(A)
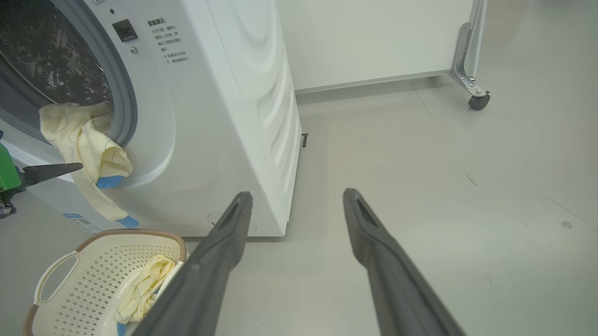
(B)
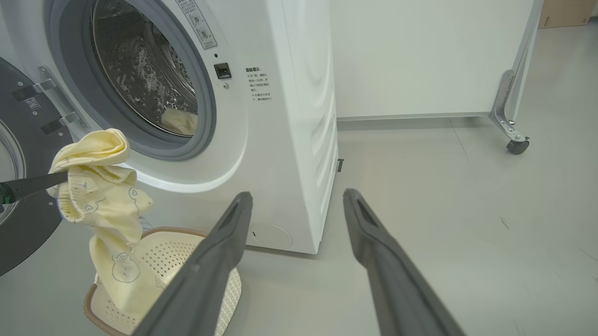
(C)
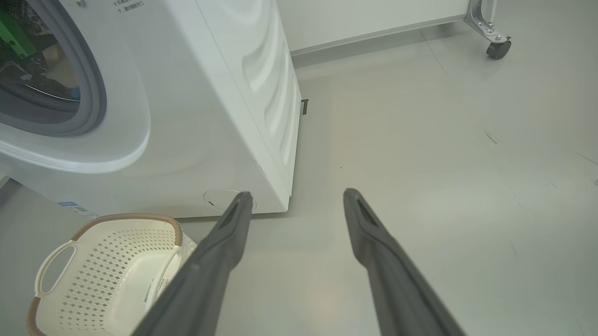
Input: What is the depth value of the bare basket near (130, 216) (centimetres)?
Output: 44.3 cm
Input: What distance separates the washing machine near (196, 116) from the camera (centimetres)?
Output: 29.6 cm
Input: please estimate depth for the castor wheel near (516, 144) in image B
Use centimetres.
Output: 72.4 cm
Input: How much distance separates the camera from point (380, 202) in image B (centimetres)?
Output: 68.6 cm
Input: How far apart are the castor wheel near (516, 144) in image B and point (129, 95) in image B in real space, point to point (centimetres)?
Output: 112.5 cm
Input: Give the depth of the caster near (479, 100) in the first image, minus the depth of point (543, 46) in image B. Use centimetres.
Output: -64.8 cm
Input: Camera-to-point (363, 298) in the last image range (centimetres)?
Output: 38.5 cm
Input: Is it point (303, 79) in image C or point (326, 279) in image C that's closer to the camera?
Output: point (326, 279) in image C
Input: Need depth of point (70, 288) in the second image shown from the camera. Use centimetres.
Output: 63.2 cm
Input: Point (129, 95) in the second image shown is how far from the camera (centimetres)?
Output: 54.5 cm
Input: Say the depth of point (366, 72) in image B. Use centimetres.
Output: 82.8 cm
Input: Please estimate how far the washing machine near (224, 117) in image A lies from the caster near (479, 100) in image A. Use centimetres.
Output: 80.4 cm
